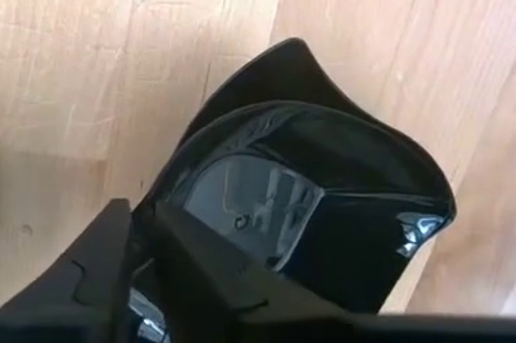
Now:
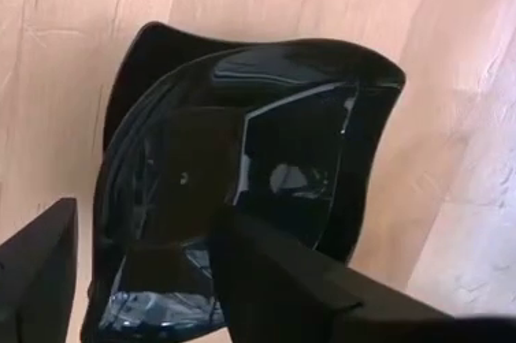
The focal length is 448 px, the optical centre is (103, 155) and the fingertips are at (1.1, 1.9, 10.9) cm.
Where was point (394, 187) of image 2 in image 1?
[515, 167]
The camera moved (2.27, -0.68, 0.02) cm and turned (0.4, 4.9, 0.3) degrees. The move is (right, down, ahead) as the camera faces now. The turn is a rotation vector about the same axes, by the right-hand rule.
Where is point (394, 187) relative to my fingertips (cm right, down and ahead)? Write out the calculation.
Same point in image 1: (515, 167)
Lens distortion: small
Corrected for the turn = (515, 167) rotated by (-0.4, -4.9, -0.3) degrees = (449, 167)
Disparity in x = 449 - 394 = 55 px
Pixels from centre = 449 - 103 = 346 px
Depth = (focal length × move right - pixels from centre × move ahead) / disparity = (448 × 2.27 - 346 × 0.02) / 55 = (1016.96 - 6.92) / 55 = 1010.04 / 55 = 18.4 cm
Right of the camera = (x - centre x) × depth / focal length = (394 - 103) × 18.4 / 448 = 12.0 cm
Down from the camera = (y - centre y) × depth / focal length = (187 - 155) × 18.4 / 448 = 1.3 cm
Offset = (right, down, depth) - fingertips = (12.0, 1.3, 18.4) - (1.1, 1.9, 10.9) = (10.9, -0.6, 7.5) cm
Would the fingertips close on that exact spot? no
